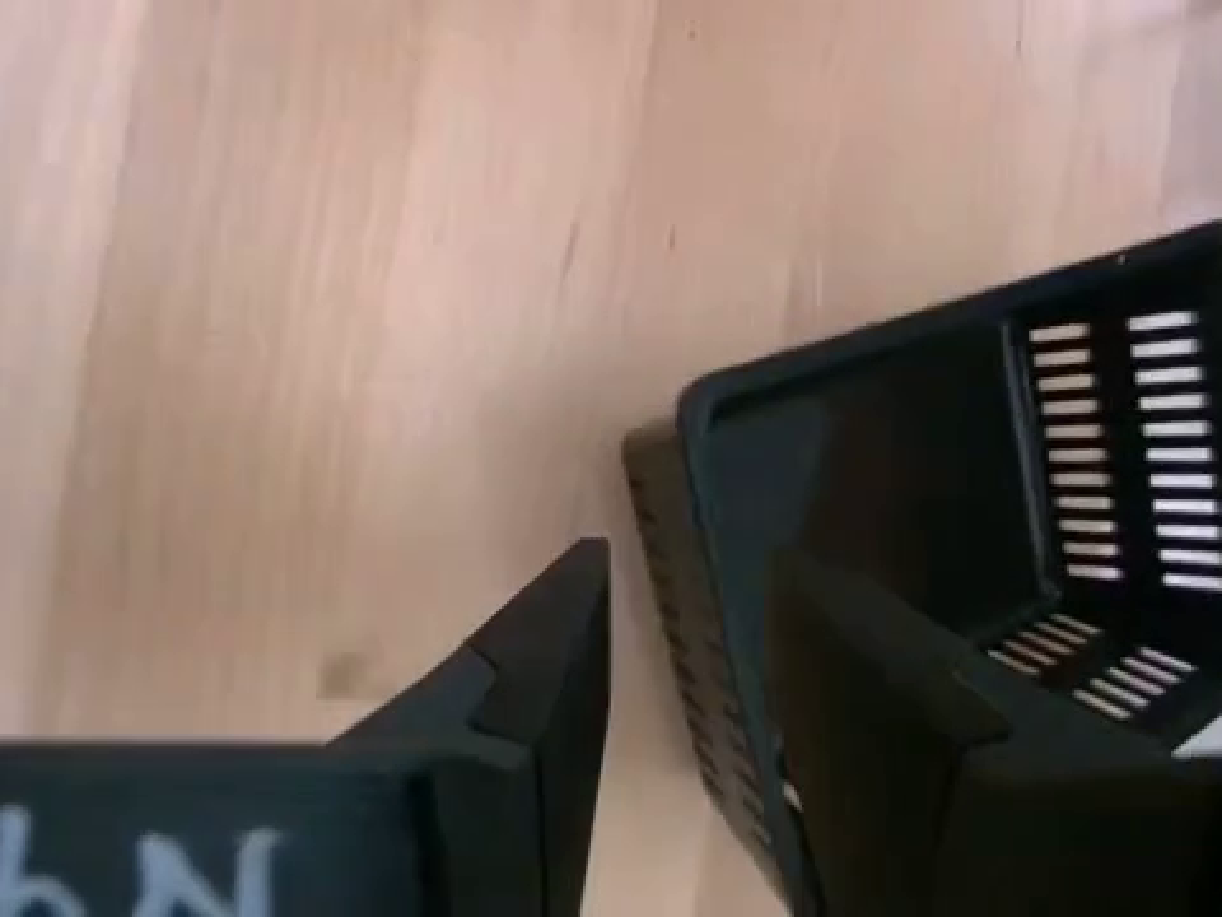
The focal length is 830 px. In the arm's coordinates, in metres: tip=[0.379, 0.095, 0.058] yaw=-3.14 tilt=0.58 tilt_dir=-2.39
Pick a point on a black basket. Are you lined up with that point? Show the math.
Black basket: at (994, 449)
Where the gripper would land: (509, 557)
Gap right in the image ≈ 0.142 m
Gap up in the image ≈ 0.025 m
Image right, in the arm's axes = (cos(yaw), sin(yaw)) = (cos(-3.14), sin(-3.14)) = (-1.000, -0.002)
Image up, in the arm's axes = (-sin(yaw), cos(yaw)) = (0.002, -1.000)
Move = gap right × image right + gap up × image up = 0.142 × (-1.000, -0.002) + 0.025 × (0.002, -1.000) = (-0.142, -0.025) m
Goal = tip + move = (0.379, 0.095) + (-0.142, -0.025) = (0.237, 0.070) m
Distance to move = √((-0.142)² + (-0.025)²) = 0.144 m
Lined up (within 0.02 m)? 0.144 ≥ 0.02, so no
